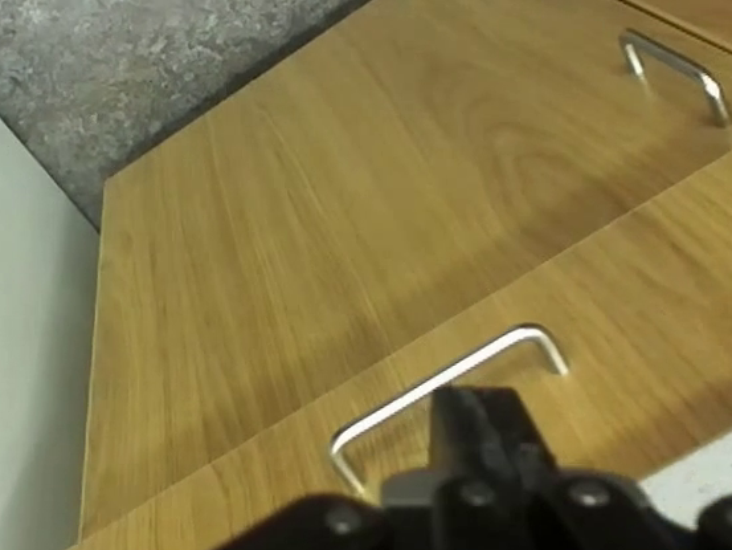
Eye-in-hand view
camera depth of the surface at x=189, y=211: 832 millimetres
less depth (the surface at x=19, y=412 vs the surface at x=524, y=467): The surface at x=524, y=467
the surface at x=221, y=309 distance from lens: 659 millimetres
